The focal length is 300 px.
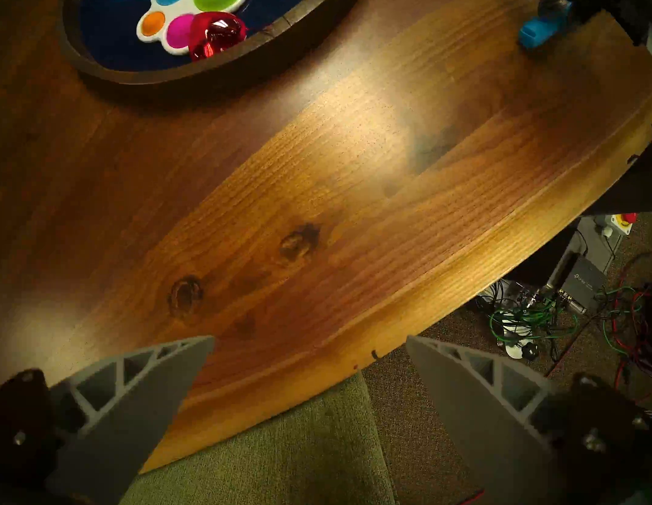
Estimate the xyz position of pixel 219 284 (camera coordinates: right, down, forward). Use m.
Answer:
(-0.116, 0.035, 0.315)

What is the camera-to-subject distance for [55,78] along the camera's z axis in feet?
1.05

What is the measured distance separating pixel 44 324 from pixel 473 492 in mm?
1568

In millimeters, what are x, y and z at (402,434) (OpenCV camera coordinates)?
(308, 708, 1095)

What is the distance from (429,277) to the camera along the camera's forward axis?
29.7 cm

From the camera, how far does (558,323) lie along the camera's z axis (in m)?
0.96

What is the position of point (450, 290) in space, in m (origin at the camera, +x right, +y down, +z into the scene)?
(0.126, 0.038, 0.296)

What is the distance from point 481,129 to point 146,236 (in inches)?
14.89

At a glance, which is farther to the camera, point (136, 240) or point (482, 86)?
point (136, 240)

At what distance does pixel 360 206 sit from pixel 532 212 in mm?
174

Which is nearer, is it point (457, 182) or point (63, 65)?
point (457, 182)

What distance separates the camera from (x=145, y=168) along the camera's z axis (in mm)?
315

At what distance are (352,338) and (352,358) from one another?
22mm

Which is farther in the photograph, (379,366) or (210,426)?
(379,366)

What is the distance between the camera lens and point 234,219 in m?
0.31

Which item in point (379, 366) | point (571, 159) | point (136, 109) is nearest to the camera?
point (571, 159)

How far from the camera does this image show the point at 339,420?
0.31 m

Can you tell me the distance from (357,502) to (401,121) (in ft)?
1.16

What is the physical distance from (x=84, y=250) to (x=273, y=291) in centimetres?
25.3

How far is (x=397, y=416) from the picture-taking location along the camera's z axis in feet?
3.59

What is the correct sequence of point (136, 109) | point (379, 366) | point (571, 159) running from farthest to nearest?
point (379, 366) > point (136, 109) > point (571, 159)

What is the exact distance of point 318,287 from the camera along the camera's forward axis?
0.31 m

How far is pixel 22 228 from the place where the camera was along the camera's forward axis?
336 millimetres
